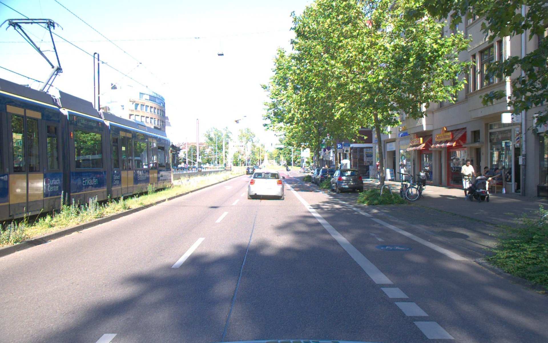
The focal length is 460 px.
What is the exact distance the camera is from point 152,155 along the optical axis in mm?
22823

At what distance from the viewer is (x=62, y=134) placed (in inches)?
506

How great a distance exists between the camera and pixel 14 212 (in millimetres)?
10310

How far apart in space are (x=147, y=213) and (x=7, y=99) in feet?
21.8

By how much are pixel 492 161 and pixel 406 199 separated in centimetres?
652

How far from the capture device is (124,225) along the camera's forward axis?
1252 cm

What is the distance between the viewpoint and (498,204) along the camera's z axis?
1776cm

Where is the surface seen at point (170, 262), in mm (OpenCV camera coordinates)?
(-1827, 1499, 7773)

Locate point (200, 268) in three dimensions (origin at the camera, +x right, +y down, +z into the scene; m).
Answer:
(-1.23, 1.50, 7.29)

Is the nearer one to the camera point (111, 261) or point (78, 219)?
point (111, 261)

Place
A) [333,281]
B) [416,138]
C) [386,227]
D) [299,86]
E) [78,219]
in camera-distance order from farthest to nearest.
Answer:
[416,138], [299,86], [386,227], [78,219], [333,281]

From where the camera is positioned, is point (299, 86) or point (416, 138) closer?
point (299, 86)

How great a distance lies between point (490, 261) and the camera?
7916mm

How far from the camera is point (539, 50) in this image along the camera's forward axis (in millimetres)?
7530

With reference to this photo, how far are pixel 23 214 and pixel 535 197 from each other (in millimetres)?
18807

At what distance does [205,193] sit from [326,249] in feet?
63.5

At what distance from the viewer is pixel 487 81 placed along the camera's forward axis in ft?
26.9

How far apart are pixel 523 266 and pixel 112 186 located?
1384cm

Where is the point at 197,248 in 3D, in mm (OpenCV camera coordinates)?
(-1587, 1493, 9059)

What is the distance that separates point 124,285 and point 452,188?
24.8 m

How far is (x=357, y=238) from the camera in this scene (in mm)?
10592

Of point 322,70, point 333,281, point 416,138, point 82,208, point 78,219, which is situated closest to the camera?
point 333,281

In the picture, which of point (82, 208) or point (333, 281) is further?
point (82, 208)
